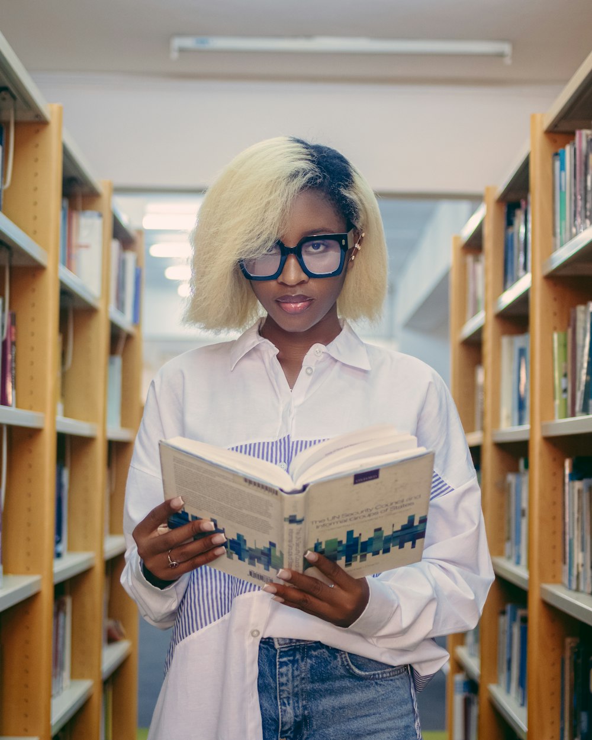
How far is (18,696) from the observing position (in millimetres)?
2146

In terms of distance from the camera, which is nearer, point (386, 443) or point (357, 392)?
point (386, 443)

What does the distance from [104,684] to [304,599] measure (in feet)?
8.55

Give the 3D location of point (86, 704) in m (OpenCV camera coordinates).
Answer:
(-0.71, 1.14, 2.80)

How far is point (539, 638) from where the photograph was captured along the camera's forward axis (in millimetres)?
2240

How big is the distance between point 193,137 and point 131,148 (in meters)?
0.29

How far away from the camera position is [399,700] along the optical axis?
122 cm

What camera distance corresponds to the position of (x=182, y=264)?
5.11ft

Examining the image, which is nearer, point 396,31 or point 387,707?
point 387,707

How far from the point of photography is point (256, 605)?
1.20m

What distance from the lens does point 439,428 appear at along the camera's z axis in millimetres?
1302

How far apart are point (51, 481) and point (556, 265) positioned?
1.46 metres

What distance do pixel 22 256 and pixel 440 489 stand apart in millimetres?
1344

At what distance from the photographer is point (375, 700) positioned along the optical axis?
1202 millimetres

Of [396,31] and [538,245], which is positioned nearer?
[538,245]

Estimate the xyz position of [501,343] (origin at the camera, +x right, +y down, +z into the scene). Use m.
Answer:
(0.74, -0.09, 2.96)

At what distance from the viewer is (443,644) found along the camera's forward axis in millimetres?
5953

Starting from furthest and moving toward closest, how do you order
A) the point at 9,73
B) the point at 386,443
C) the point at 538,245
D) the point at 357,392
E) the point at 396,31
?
the point at 396,31 → the point at 538,245 → the point at 9,73 → the point at 357,392 → the point at 386,443

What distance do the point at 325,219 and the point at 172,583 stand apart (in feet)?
2.04

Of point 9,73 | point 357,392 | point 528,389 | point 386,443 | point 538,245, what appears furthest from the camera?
point 528,389

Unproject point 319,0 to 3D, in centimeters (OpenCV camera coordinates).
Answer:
(9, -139, 310)

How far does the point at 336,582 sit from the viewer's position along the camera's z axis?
110 cm

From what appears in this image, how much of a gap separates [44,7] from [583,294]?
2.28 meters
